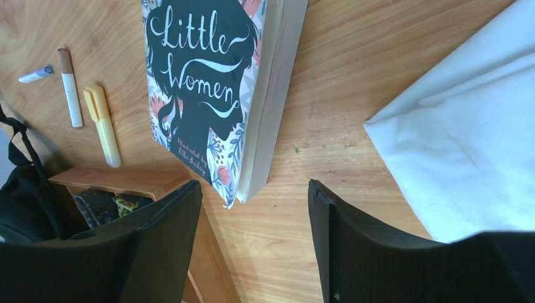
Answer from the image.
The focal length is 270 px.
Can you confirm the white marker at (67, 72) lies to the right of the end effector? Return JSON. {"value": false}
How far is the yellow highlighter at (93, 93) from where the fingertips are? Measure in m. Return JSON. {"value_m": 0.280}
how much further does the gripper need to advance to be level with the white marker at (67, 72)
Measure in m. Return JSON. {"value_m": 0.221}
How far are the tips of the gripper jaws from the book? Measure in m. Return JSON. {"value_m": 0.075}
